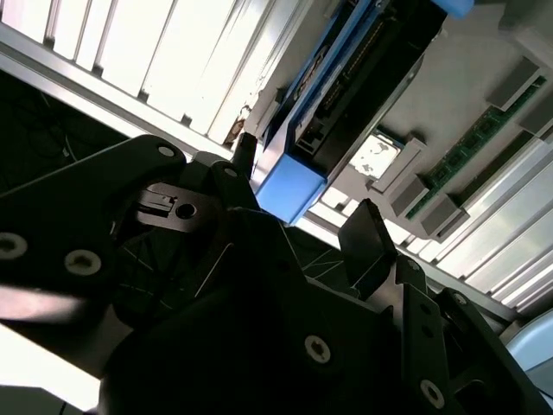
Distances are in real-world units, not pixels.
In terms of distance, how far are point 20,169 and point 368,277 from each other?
1484mm

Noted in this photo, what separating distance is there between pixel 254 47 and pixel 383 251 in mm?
197

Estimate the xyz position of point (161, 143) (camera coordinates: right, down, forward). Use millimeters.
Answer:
(-35, -19, 105)

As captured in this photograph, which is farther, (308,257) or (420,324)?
(308,257)

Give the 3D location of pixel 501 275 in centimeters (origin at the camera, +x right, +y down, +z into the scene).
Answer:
(23.4, 7.2, 35.0)

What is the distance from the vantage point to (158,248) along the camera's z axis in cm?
133.4

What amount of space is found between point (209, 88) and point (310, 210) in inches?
5.56

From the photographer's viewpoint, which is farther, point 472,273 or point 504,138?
point 472,273

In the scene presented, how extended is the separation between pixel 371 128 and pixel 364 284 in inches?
2.34

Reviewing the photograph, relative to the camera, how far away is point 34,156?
1210 millimetres

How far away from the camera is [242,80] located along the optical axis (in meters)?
0.270

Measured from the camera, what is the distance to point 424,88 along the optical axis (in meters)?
0.257

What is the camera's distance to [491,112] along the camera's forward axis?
0.835ft

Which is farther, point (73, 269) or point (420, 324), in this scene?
point (420, 324)

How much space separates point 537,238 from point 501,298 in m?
0.080

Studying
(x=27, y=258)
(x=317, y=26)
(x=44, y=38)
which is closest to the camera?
(x=27, y=258)

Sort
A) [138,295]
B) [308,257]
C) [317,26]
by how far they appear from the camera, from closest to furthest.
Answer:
1. [317,26]
2. [308,257]
3. [138,295]

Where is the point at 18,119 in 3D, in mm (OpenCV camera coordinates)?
(-875, -294, 1152)

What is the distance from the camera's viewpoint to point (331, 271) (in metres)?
1.428

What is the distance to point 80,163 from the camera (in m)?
0.082

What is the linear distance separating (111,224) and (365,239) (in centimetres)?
9.7

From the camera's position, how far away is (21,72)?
0.274 meters

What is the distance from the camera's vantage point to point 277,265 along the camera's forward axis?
79mm
